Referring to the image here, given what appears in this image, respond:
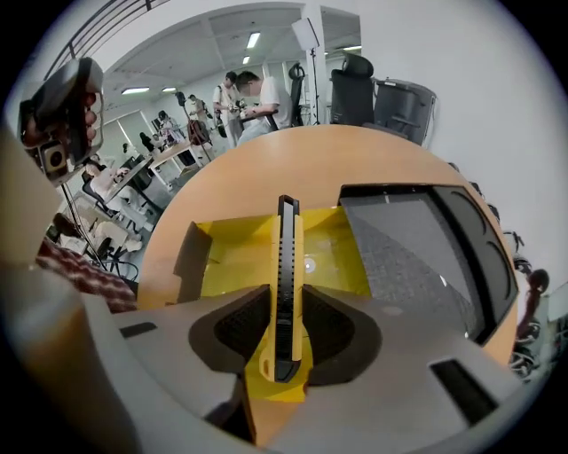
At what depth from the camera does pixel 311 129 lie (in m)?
0.505

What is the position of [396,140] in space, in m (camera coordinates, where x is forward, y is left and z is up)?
(0.420, -0.464, 0.355)

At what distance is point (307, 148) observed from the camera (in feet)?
1.295

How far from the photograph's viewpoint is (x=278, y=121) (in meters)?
1.212

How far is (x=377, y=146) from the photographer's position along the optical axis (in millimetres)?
383

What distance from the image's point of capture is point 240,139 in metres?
1.419

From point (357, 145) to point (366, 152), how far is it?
0.173 ft

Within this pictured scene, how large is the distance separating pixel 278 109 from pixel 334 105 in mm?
1214

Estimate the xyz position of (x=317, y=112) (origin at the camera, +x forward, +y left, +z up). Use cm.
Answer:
(165.0, -45.4, 168.5)

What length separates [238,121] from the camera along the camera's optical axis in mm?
2035

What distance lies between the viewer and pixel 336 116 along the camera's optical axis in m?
1.725

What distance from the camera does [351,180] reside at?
28.5 cm

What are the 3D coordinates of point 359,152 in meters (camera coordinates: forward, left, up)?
(0.358, -0.225, 0.220)

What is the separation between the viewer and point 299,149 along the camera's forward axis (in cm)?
39.4
